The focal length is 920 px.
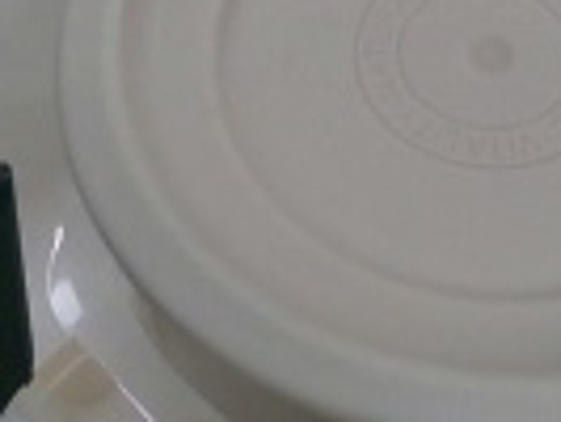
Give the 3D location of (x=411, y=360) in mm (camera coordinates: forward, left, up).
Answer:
(66, -10, -11)

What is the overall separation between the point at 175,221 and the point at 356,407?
2.0cm

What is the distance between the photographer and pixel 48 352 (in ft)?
0.548

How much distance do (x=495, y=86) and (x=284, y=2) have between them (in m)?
0.022

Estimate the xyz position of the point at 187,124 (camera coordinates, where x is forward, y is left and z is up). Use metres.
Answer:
(0.081, 0.008, 0.008)

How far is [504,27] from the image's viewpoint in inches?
3.37

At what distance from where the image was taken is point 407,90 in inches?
3.29

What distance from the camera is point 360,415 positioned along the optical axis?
65 mm

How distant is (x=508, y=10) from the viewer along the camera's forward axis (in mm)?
87

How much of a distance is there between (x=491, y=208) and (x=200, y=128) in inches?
1.03

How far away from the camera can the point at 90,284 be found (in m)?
0.169

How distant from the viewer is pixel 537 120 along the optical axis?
0.081 meters

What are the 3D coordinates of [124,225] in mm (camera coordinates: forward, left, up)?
(73, 12, -1)

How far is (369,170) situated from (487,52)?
0.017 meters

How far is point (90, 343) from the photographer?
0.539 ft

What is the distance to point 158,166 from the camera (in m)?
0.078
